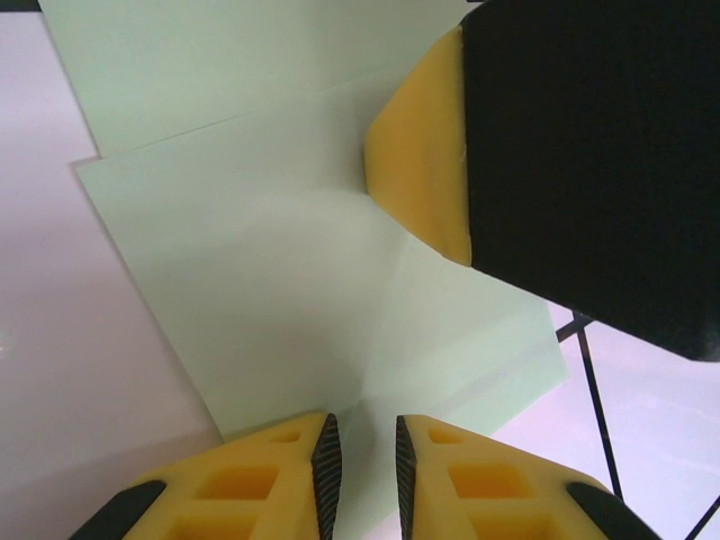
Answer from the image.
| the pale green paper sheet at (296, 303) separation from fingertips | 3.1 centimetres |
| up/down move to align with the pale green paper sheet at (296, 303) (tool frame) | up: 2.5 centimetres |
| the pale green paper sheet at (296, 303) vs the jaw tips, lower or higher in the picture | higher |
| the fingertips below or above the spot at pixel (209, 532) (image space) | above |
